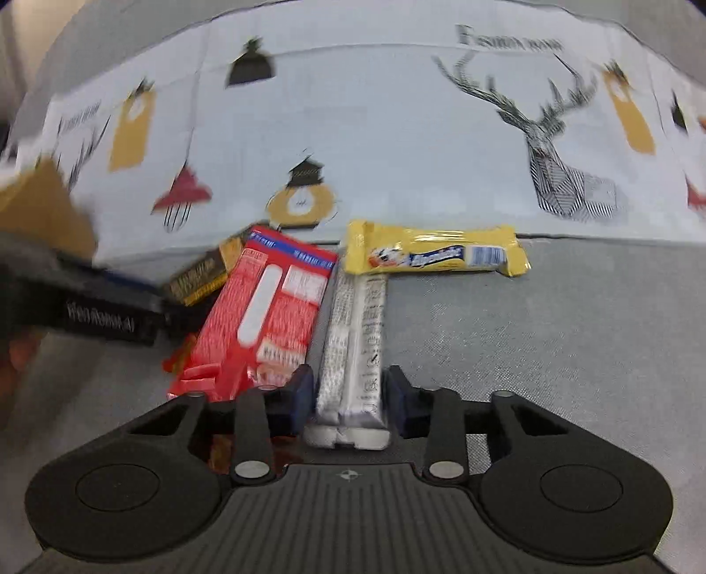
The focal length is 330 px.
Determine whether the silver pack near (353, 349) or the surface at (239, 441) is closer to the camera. the surface at (239, 441)
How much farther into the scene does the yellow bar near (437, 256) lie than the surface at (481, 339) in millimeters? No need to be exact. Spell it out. twenty-seven millimetres
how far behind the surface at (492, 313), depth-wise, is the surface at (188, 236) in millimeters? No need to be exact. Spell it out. ninety-two millimetres
